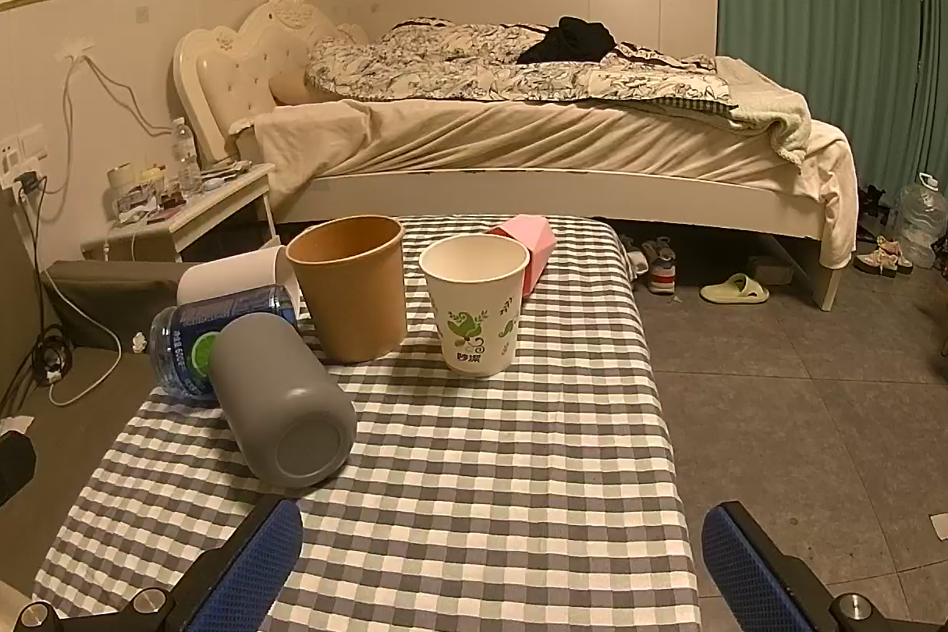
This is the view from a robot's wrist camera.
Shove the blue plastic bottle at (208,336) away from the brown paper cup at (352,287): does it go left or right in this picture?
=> left
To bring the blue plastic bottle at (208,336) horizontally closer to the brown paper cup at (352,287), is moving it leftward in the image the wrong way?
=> yes
